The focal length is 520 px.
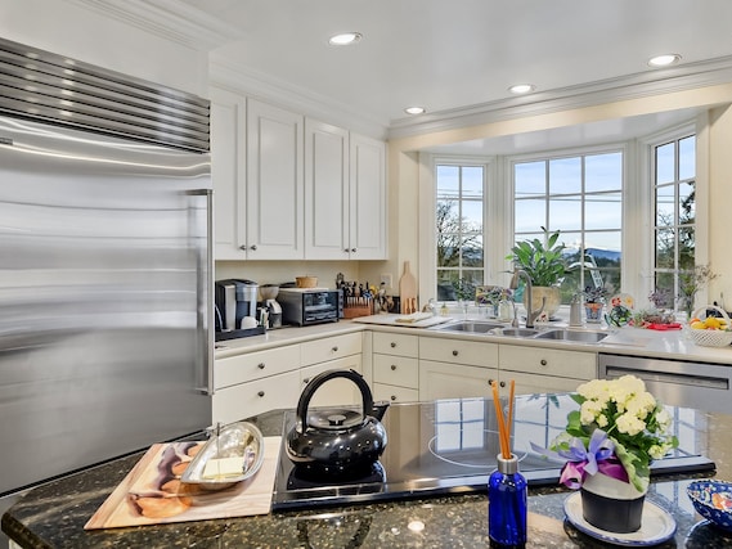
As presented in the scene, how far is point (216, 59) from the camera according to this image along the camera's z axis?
2639 millimetres

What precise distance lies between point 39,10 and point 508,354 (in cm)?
263

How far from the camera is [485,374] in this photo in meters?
3.00

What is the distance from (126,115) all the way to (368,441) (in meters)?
1.63

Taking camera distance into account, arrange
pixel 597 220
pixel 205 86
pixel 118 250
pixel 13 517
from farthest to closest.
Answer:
pixel 597 220 > pixel 205 86 > pixel 118 250 > pixel 13 517

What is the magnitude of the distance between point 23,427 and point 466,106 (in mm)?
3075

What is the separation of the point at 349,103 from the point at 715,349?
252cm

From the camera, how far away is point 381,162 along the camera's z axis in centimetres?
395

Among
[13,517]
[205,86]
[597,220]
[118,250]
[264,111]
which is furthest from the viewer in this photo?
[597,220]

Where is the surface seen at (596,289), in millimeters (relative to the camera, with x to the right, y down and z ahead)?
(1552, 104, 3541)

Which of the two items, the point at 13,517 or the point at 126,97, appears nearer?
the point at 13,517

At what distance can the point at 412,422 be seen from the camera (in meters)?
1.39

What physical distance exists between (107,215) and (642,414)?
178 cm

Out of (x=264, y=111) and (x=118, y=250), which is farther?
(x=264, y=111)

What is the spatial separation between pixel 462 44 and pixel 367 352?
1.92 meters

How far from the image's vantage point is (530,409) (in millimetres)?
1530

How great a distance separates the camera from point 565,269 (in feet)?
11.8

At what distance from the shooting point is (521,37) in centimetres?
244

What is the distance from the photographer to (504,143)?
3681mm

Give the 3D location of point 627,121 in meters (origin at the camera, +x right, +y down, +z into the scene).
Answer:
(1.55, -0.91, 3.13)

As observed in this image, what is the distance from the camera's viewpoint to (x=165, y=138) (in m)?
2.13

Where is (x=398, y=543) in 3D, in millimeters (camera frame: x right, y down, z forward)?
(51, 427, 824)
